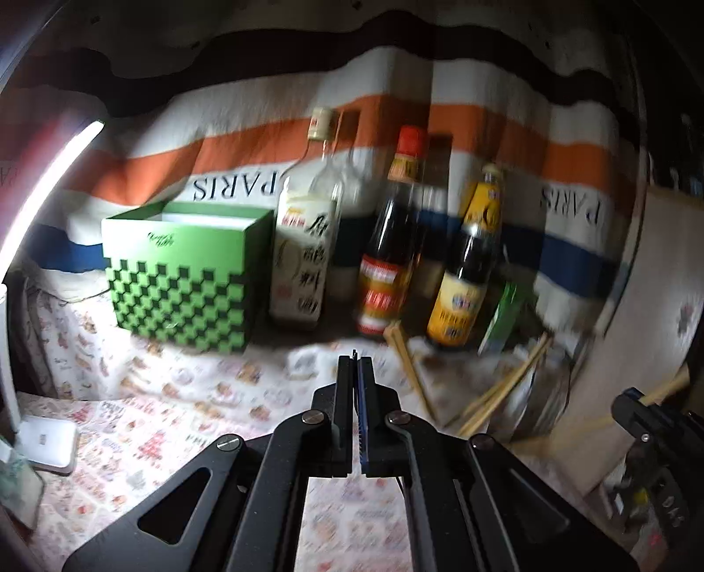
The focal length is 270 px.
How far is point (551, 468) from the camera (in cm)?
29.9
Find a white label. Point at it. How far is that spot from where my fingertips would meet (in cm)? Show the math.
Where the fingertips would meet: at (349, 364), depth ≈ 13.1 cm
White label: at (304, 221), depth ≈ 26.6 cm
Ahead = object depth − fingertip depth = 26.6 − 13.1 = 13.5 cm
Right of the fingertips ≈ -4.7 cm
Down from the fingertips ≈ -10.8 cm
Distance = √(ahead² + right² + down²) = √(13.5² + (-4.7)² + (-10.8)²) = 17.9 cm
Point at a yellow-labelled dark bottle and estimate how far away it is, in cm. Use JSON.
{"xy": [473, 257], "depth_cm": 29.4}
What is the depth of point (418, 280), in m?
0.352
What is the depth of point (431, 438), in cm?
6.8
